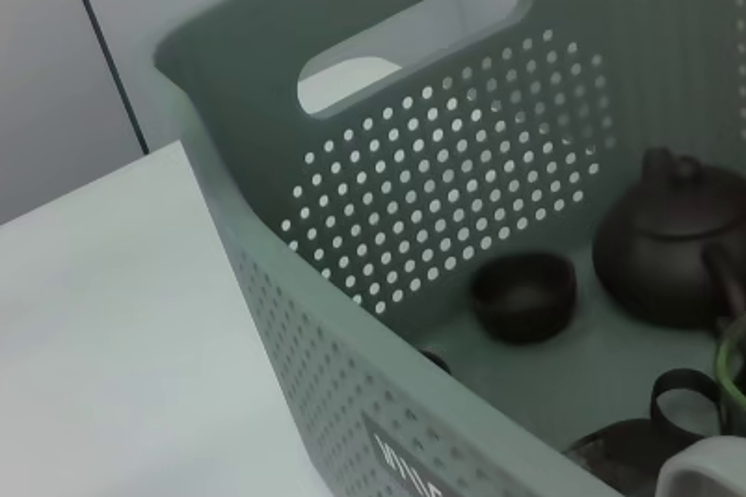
Edge to edge, the small dark cup at x=523, y=295 spans 45 mm.
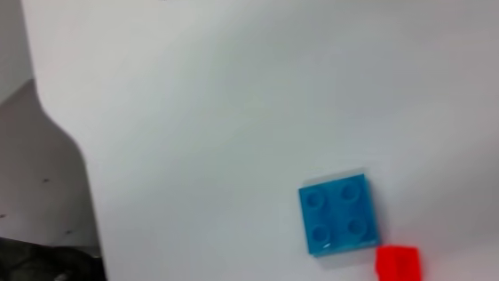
Edge to edge, the blue block spans 31 mm.
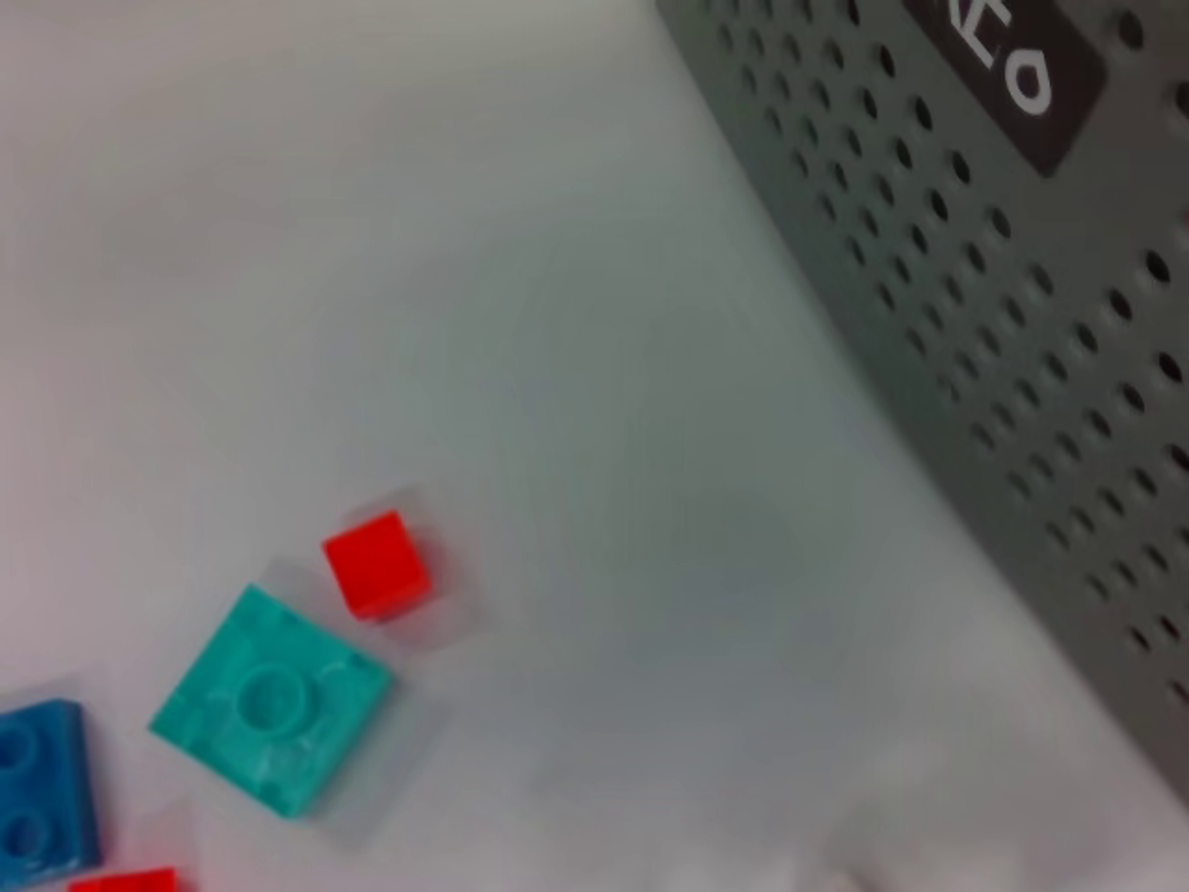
Edge to edge, the block at x=274, y=705 spans 33 mm.
